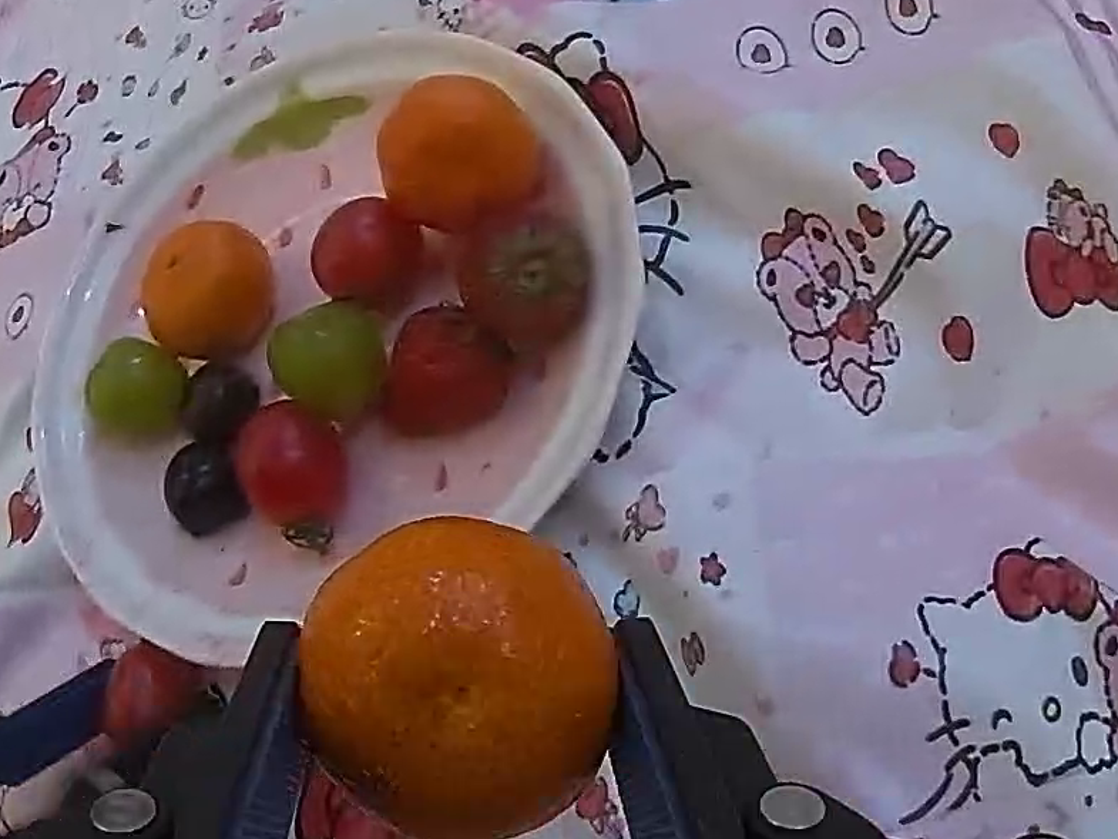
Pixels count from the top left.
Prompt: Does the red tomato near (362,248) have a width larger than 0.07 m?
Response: No

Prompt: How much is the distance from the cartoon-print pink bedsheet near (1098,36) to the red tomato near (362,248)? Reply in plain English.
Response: About 0.211 m, straight-line.

